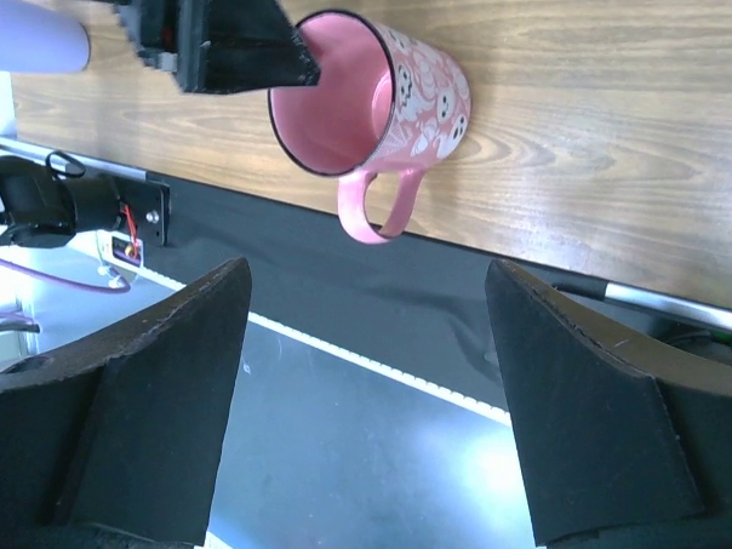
**Question:** How far back from the lens is the point at (612,508)?
a. 32 centimeters b. 4 centimeters c. 16 centimeters d. 8 centimeters
**Answer:** d

**Question:** How much distance separates the camera from the lavender tumbler at pixel (28,34)?
a. 24 centimeters b. 35 centimeters c. 50 centimeters d. 17 centimeters
**Answer:** c

**Question:** Looking at this photo, what's the depth of the point at (452,286)?
a. 24 centimeters b. 37 centimeters
**Answer:** b

**Question:** Camera-to-point at (142,509) range?
a. 18 centimeters b. 12 centimeters c. 9 centimeters d. 25 centimeters
**Answer:** c

**Question:** So how far away from us is the point at (541,232) in this picture?
a. 70 centimeters b. 33 centimeters
**Answer:** b

